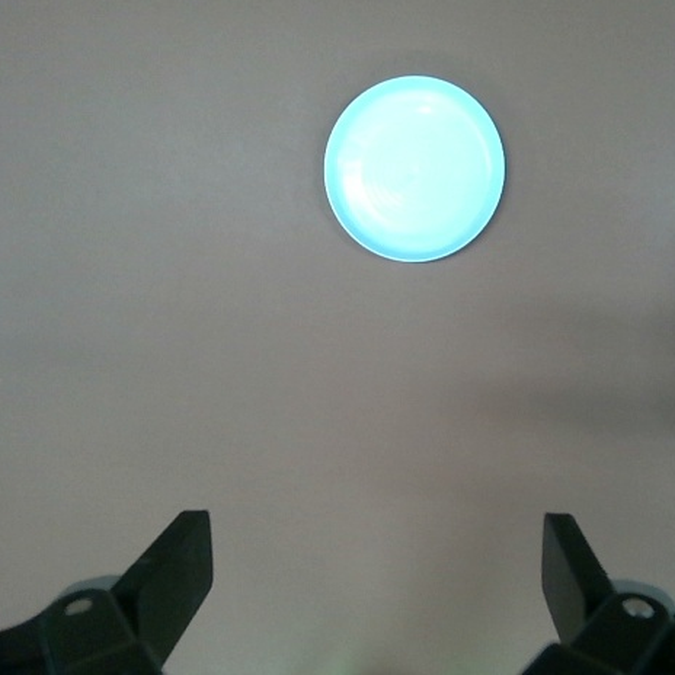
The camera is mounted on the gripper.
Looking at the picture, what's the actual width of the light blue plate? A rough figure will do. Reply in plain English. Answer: The real width of the light blue plate is roughly 185 mm.
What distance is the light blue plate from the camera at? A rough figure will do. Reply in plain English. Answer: Measured from the camera, the light blue plate is 587 mm away.
